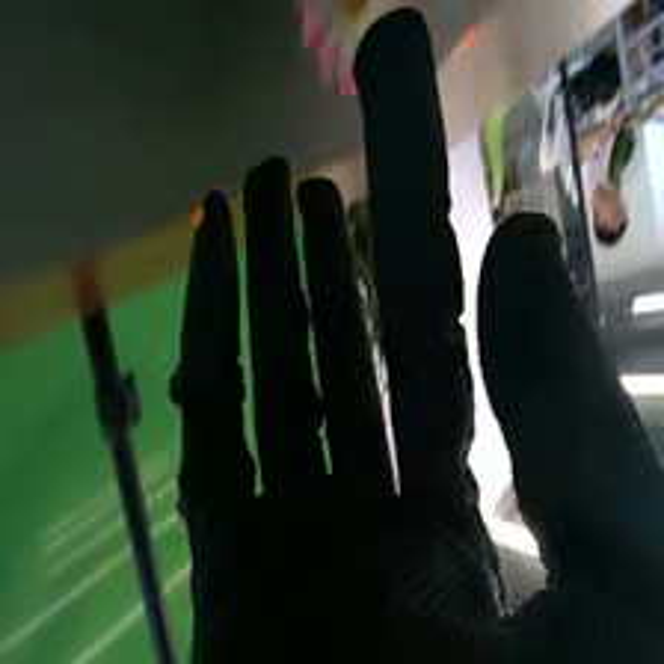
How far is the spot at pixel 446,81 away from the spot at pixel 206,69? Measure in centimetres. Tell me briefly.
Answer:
I get 19.6 cm.
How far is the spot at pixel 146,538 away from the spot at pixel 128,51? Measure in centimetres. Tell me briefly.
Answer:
I get 30.6 cm.
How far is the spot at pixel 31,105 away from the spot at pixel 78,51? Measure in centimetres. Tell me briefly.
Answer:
I get 2.2 cm.
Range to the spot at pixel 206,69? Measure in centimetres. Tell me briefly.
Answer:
Somewhere near 13.3 cm.
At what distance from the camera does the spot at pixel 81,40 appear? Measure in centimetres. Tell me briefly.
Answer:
Around 10.0 cm.
